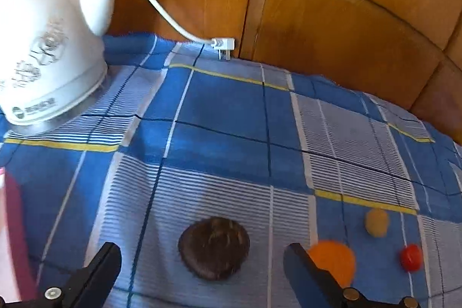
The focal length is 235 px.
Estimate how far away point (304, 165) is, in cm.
21.3
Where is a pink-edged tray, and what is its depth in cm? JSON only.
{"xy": [14, 227], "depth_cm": 13.4}
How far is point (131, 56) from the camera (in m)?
0.30
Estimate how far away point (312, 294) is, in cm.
7.4
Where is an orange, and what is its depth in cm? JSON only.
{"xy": [336, 260], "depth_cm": 13.0}
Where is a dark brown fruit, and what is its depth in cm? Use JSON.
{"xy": [214, 248], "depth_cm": 13.9}
